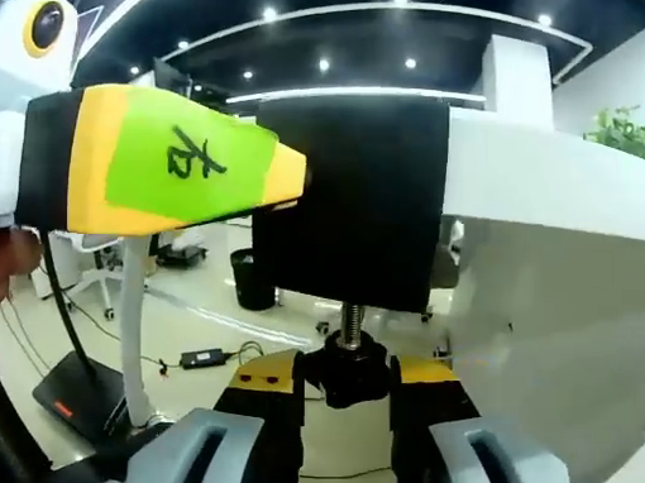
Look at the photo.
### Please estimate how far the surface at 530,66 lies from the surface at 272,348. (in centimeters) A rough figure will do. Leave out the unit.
364

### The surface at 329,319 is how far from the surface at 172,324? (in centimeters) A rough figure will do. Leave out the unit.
80

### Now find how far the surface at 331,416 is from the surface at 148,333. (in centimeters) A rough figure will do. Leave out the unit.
92

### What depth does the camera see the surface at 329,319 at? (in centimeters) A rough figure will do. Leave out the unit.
131

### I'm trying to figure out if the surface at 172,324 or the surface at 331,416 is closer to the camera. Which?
surface at 331,416

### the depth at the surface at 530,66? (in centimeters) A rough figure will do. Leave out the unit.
186

